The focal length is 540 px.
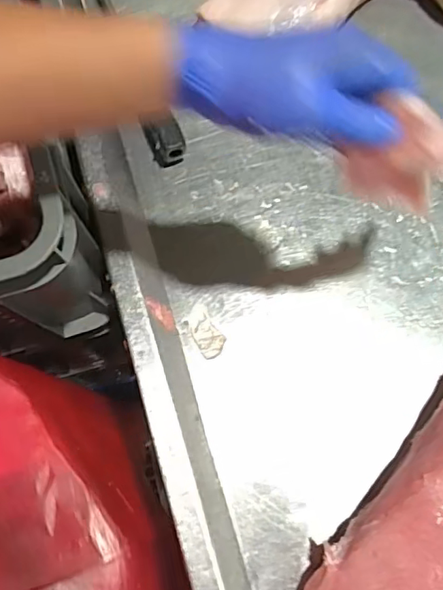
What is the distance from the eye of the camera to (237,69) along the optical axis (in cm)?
30.1

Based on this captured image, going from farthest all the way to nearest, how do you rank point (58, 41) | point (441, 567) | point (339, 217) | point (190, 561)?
point (339, 217), point (190, 561), point (441, 567), point (58, 41)

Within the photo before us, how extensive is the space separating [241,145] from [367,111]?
323 mm

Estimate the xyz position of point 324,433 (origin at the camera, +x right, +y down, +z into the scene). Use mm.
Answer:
(102, 136, 547)

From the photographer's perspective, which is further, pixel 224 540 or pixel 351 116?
pixel 224 540

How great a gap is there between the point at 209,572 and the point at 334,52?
0.431 meters

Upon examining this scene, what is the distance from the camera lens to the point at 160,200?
0.599 meters

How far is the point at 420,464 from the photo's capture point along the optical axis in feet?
1.530

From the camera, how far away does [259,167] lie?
2.002ft

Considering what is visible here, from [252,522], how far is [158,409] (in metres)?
0.137

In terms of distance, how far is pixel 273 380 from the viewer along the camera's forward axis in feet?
1.824

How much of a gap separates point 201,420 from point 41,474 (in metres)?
0.207

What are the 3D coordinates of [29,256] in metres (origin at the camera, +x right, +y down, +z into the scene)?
(-0.145, -0.029, 0.406)

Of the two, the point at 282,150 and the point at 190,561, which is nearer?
the point at 190,561

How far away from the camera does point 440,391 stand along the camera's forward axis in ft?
1.710

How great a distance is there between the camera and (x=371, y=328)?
0.567m

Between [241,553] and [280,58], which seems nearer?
[280,58]

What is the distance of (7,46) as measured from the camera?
287 mm

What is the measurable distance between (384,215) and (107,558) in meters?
0.433

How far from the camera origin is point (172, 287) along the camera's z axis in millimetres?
572

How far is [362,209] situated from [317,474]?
284 millimetres

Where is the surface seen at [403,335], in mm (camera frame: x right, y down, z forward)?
(187, 41, 564)

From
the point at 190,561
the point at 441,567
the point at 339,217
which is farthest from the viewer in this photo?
the point at 339,217
